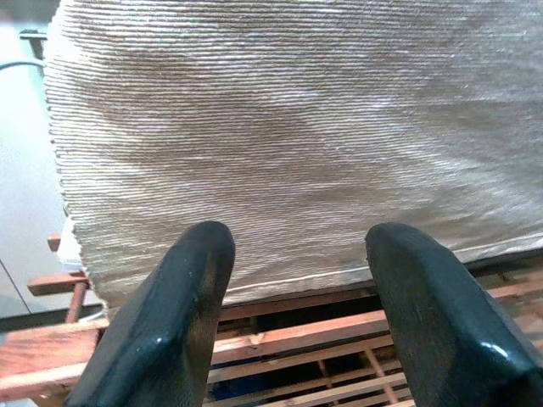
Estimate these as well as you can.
> The cloth at 297,127 from the surface at 334,179, distance? Reply in plain English.
It's about 1.5 inches.
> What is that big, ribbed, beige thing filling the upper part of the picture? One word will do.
Cloth
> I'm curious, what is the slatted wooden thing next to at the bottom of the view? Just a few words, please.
the dark gripper fingers
> What distance separates the cloth at 297,127 from the camera? Reply in plain English.
It's about 6.2 inches away.
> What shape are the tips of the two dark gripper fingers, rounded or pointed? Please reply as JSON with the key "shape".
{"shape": "rounded"}
